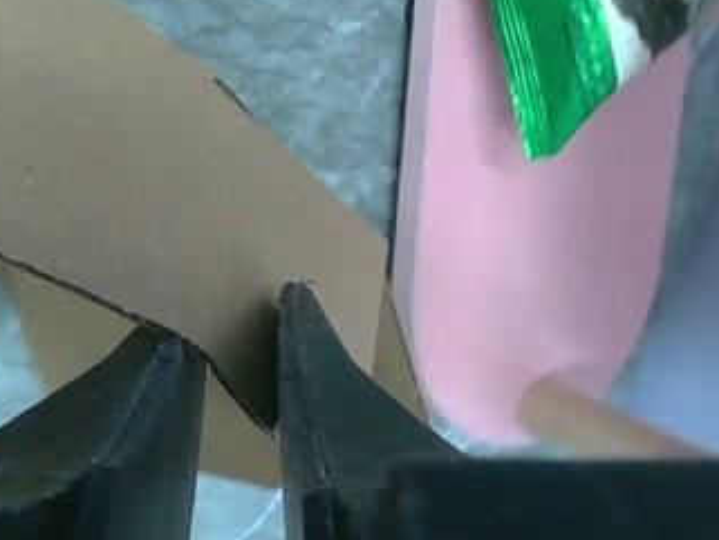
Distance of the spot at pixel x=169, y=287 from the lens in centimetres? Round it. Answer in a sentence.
I'd say 13 cm.

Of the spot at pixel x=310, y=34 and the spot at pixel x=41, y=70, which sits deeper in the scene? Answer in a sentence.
The spot at pixel x=310, y=34 lies farther out.

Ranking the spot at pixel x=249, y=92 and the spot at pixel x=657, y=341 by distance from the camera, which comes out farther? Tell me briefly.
Probably the spot at pixel x=657, y=341.

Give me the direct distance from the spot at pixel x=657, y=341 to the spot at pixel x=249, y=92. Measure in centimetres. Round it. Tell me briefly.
Best guess: 34 cm.

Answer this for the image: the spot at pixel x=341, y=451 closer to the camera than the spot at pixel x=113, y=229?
yes

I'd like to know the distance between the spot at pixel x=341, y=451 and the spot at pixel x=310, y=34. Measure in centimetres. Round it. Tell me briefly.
Best guess: 31 cm.

